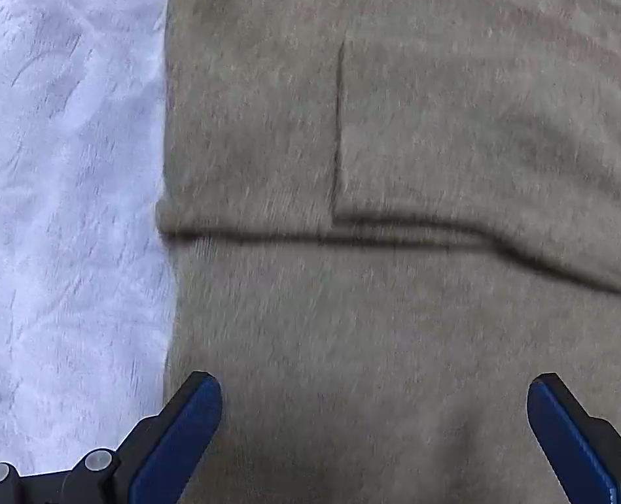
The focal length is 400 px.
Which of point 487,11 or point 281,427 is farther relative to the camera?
point 487,11

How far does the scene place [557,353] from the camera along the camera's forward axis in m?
0.143

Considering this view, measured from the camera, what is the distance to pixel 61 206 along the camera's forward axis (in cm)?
14.5

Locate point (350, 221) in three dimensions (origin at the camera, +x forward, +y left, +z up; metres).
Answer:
(0.141, -0.014, 0.011)

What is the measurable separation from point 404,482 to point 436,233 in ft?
0.314

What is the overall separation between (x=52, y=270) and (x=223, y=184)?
0.266 ft

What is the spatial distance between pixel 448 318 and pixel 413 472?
61mm

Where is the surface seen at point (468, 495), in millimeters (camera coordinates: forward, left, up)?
(132, -60, -99)

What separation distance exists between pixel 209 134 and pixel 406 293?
92 millimetres

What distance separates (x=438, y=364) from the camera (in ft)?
0.456

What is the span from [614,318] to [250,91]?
7.38 inches

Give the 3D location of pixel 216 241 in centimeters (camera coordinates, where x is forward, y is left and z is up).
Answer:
(13.8, 3.3, 0.4)

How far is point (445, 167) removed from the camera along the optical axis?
5.81 inches

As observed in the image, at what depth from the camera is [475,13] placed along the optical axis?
157mm

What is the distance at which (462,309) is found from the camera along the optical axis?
0.142 m

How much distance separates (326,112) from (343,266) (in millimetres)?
58

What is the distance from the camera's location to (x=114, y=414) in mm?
134

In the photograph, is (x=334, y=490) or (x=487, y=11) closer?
(x=334, y=490)

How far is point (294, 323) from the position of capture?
136mm

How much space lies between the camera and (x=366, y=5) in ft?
0.499
